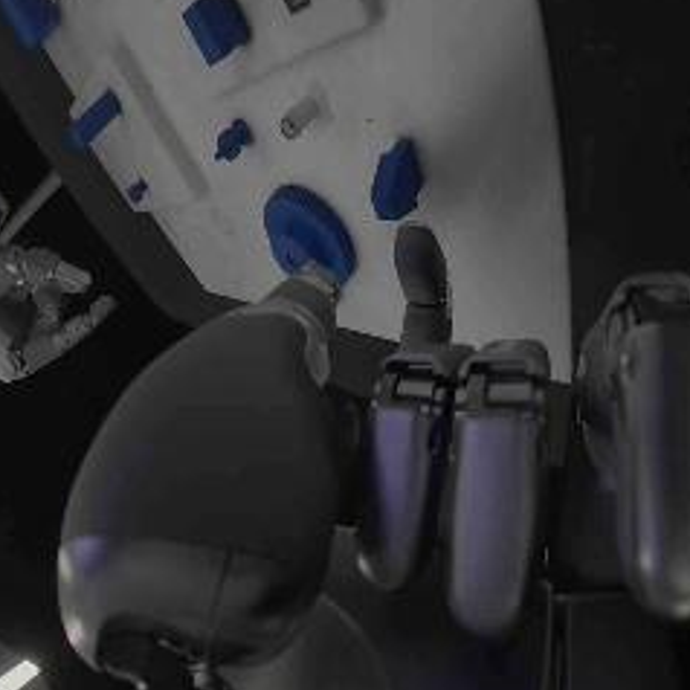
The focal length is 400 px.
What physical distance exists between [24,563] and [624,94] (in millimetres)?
1615

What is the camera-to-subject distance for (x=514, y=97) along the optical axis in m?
0.104

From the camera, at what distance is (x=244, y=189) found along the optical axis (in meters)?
0.227

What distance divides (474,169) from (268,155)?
11.0cm

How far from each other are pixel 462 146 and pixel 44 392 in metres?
1.341

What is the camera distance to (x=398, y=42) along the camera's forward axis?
11.3 cm

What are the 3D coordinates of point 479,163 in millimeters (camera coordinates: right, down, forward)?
(48, -51, 128)

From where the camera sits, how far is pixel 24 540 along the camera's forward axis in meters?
0.998

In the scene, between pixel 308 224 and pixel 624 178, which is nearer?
pixel 624 178

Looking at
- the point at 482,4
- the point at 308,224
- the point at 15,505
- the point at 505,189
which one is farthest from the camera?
the point at 15,505

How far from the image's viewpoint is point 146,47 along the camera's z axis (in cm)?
18.4

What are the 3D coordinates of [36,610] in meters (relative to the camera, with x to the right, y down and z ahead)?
(-1.069, 0.765, 1.015)

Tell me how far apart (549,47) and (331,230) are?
0.393ft

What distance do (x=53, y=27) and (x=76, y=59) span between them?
3.2cm

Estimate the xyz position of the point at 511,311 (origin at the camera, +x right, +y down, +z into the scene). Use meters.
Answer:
(0.075, -0.011, 0.167)

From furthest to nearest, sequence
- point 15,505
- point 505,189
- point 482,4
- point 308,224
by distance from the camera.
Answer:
1. point 15,505
2. point 308,224
3. point 505,189
4. point 482,4

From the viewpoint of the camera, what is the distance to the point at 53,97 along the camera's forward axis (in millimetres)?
327

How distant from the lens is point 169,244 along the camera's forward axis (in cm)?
38.7

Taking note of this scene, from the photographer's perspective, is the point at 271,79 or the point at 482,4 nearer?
the point at 482,4

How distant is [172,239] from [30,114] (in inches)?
13.13

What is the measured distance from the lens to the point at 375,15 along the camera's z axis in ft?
0.352

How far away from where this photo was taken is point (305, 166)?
182 mm
